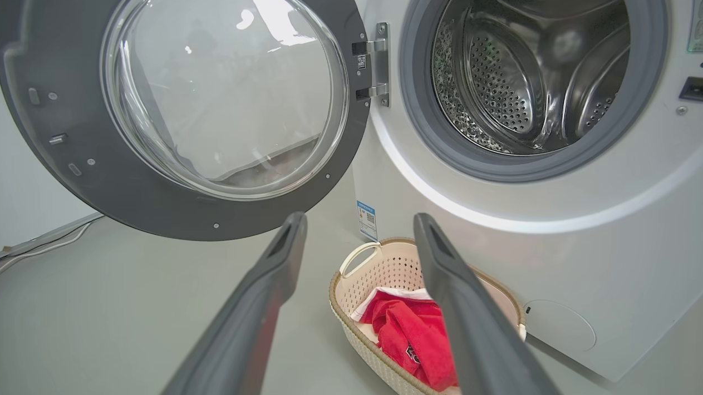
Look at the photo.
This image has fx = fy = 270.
[request] what's the real distance pixel <203, 317> to pixel <186, 20>
[centimeters]
[reply] roughly 58.6 centimeters
[request] What is the direct line distance between pixel <429, 42> and pixel <49, 137>? [centimeters]
[reply] roughly 55.5 centimeters
[request] How far does pixel <49, 137> lie from the point of view of this shot? [centimeters]
[reply] roughly 27.0 centimeters
[request] Please tell me whether pixel <513, 287> or pixel <186, 20> is farther from the camera.
[reply] pixel <513, 287>
[request] Who's closer to the camera, pixel <270, 167> or pixel <197, 306>?
[reply] pixel <270, 167>
[request] I want to know how far pixel <203, 317> is from the camera. [centimeters]
[reply] roughly 60.5 centimeters
[request] What's the as-the-crow-flies distance from pixel <270, 167> to pixel <197, 306>? [centimeters]
[reply] roughly 44.8 centimeters
[request] What's the depth of pixel <429, 42> in this frame? [centimeters]
[reply] roughly 49.9 centimeters
